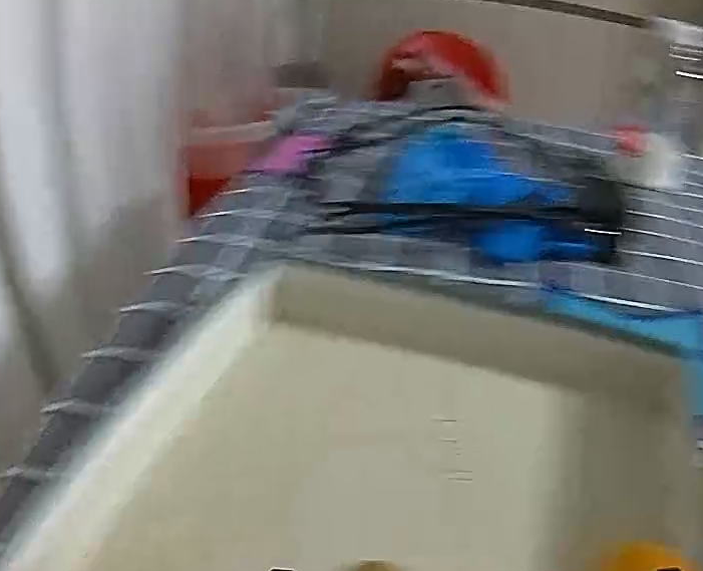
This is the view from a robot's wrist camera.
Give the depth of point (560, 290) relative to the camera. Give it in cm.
34.6 cm

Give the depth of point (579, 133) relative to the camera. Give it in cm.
63.4 cm

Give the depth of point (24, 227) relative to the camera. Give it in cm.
63.6 cm

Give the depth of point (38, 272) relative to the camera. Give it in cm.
67.2 cm

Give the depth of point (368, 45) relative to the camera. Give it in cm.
155.1 cm

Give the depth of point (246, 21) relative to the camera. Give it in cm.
139.7 cm

